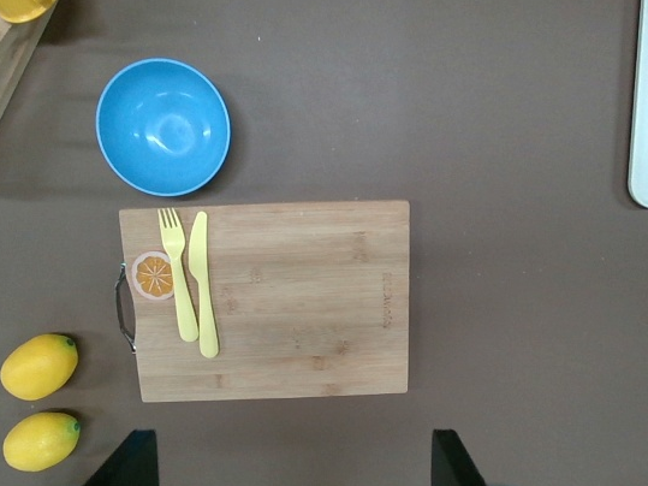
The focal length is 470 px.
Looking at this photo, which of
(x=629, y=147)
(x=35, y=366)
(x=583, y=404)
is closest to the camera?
(x=35, y=366)

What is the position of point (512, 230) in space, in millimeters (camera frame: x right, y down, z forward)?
(227, -15, 560)

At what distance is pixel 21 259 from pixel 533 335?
0.63 metres

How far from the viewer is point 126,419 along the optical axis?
57.7 cm

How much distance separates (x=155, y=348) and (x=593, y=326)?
1.788 feet

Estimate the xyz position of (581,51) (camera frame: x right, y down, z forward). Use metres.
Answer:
(0.291, -0.217, 0.533)

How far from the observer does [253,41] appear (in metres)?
0.52

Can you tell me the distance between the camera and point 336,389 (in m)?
0.57

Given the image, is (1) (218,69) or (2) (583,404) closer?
(1) (218,69)

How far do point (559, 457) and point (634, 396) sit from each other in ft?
0.41

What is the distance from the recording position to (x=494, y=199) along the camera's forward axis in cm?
55.4

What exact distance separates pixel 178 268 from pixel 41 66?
0.27 meters

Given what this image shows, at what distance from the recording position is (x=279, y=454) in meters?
0.59

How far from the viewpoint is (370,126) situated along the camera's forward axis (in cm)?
53.7

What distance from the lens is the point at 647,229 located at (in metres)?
0.56

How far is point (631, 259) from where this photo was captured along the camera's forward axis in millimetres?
570

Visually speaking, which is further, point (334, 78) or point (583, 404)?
point (583, 404)

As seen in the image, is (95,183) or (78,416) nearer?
(95,183)

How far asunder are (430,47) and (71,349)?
53.7 centimetres

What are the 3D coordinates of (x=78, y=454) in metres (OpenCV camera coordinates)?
(-0.314, 0.270, 0.580)

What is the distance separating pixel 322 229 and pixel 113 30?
314 millimetres

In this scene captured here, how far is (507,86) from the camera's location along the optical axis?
1.756 feet

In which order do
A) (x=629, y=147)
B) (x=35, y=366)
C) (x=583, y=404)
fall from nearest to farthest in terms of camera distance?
(x=35, y=366), (x=629, y=147), (x=583, y=404)
